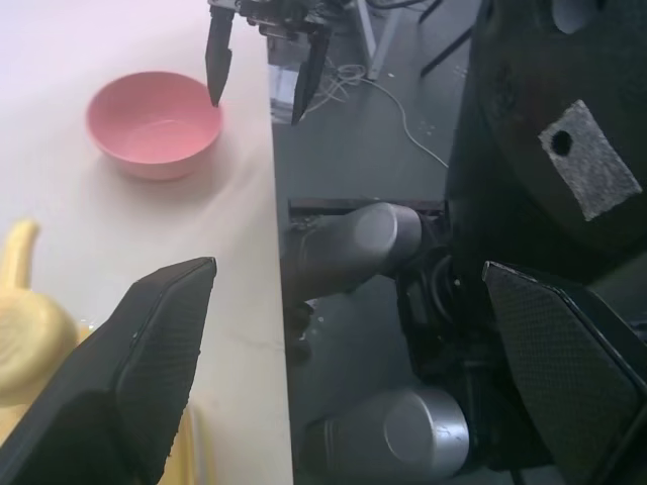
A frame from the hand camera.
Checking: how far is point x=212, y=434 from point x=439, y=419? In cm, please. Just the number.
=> 20.6
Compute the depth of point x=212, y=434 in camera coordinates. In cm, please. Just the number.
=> 31.0
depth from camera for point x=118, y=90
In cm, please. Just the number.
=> 40.5
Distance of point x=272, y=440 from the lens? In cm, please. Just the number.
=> 31.8
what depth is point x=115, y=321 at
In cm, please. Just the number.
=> 6.8
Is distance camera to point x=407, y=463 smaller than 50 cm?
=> yes
